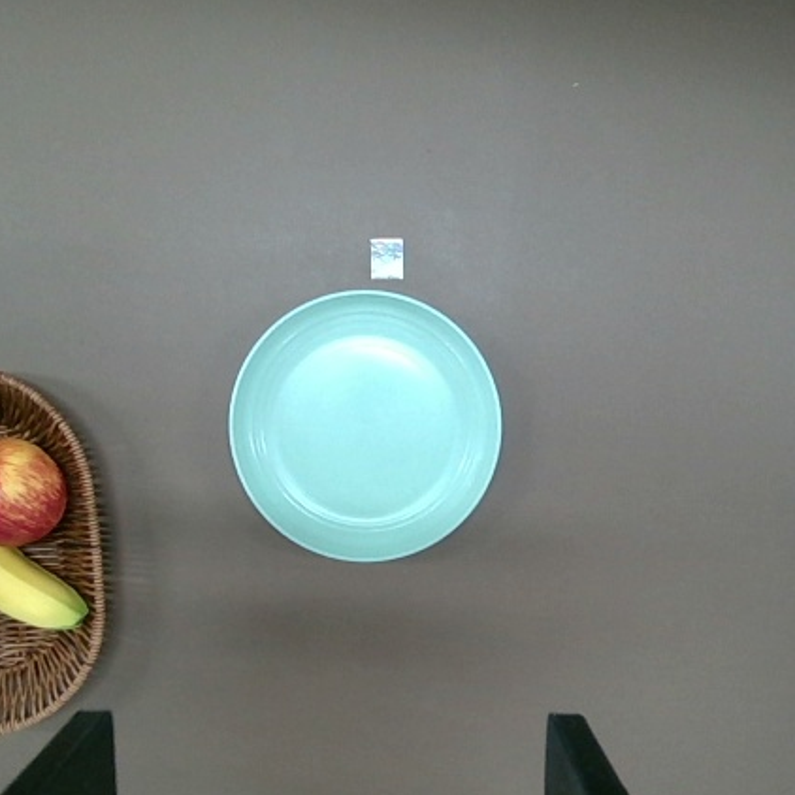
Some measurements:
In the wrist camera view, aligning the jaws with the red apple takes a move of 0.241m left and 0.009m up.
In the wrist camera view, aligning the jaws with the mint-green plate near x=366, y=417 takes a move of 0.000m right and 0.055m up.
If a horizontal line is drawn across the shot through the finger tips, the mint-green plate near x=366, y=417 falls above it.
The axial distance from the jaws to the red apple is 0.321m.
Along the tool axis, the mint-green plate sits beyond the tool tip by 0.390m.
